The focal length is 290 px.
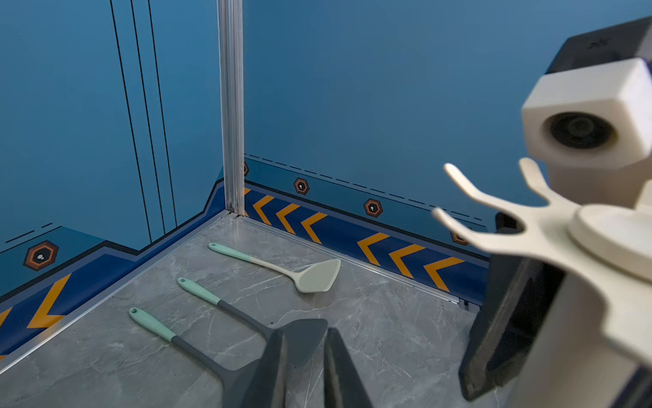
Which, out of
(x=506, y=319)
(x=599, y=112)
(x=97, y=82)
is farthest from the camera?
(x=97, y=82)

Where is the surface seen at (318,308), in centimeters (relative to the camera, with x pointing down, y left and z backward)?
(18.8, 1.8, -57.8)

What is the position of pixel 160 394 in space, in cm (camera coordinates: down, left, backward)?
(25.1, 23.6, -41.4)

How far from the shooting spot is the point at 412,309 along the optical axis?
0.612 meters

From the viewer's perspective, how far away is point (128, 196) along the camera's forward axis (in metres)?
0.562

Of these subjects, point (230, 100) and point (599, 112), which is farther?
point (230, 100)

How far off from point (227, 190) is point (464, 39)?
0.684 meters

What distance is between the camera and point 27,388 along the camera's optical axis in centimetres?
39.2

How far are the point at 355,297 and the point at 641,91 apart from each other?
56.3 centimetres

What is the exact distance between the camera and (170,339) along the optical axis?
1.542 ft

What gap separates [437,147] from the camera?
609mm

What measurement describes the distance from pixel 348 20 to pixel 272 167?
39.2 cm

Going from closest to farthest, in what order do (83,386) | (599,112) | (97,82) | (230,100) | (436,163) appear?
(599,112), (83,386), (97,82), (436,163), (230,100)

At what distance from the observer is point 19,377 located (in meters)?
0.402

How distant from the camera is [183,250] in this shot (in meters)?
0.665

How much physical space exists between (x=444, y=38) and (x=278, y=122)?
1.341 feet

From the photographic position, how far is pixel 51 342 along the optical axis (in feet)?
1.467

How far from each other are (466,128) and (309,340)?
1.534ft

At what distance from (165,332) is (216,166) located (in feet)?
1.423

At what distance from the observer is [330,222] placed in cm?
78.7

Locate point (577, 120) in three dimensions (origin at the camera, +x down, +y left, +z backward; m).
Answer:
(-0.030, -0.095, -0.114)

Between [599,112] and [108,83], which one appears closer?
[599,112]

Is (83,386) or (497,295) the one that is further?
(83,386)
